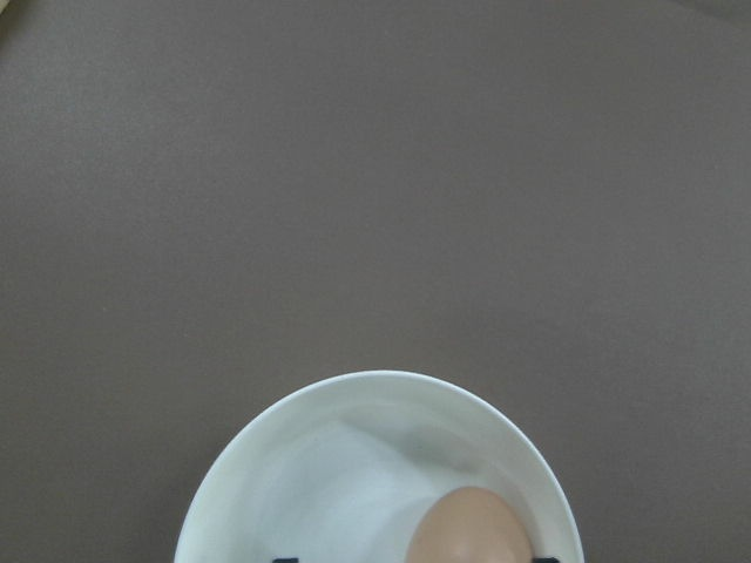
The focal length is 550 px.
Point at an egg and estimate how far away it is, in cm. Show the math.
Location: (471, 527)
Edge pixels: (419, 524), (521, 524)
Apparent span = 521 - 419 = 102 px
Physical span ≈ 3.3 cm
Distance from the camera = focal length · physical span / apparent span = 550 · 3.3 / 102 = 17.8 cm
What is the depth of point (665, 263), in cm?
24.1
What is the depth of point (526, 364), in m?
0.223
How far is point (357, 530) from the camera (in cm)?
19.5
